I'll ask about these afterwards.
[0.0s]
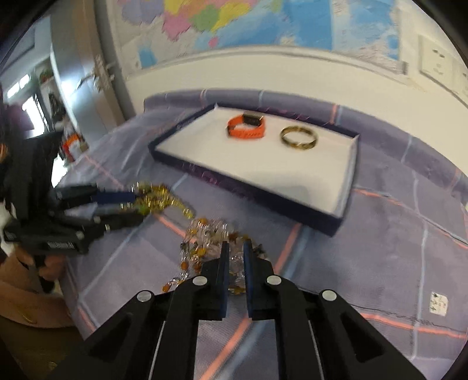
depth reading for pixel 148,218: 0.20 metres
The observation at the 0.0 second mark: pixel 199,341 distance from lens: 0.11 metres
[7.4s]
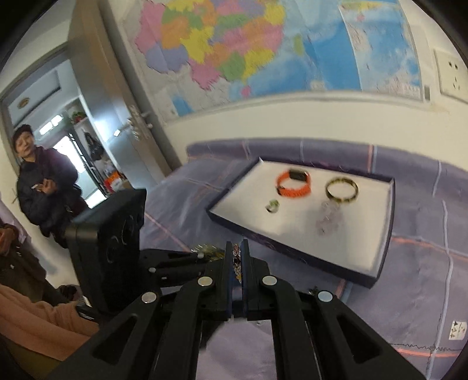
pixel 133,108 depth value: 0.58 metres
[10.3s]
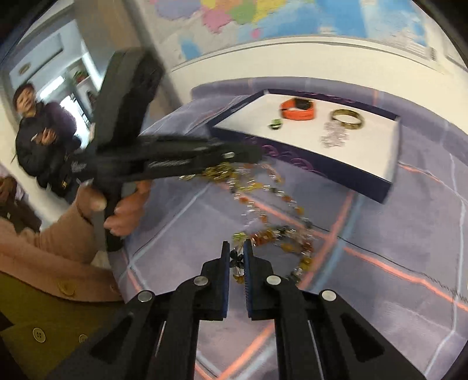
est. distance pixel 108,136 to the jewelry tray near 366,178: 0.22 metres
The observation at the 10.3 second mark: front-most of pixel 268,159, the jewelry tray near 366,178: The jewelry tray near 366,178
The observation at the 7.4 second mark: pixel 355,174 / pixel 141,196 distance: 0.32 metres
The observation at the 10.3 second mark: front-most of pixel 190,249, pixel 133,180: Pixel 133,180
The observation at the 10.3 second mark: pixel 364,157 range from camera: 0.18 metres
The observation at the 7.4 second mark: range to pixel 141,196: 0.13 metres
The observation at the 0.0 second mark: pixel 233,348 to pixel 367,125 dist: 0.39 metres
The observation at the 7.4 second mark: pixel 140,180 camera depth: 1.07 metres
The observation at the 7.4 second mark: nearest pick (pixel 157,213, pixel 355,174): Pixel 355,174
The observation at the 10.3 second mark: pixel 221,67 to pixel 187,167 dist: 0.54 metres
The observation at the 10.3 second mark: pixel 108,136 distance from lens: 0.10 metres
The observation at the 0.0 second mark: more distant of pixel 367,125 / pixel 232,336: Pixel 367,125
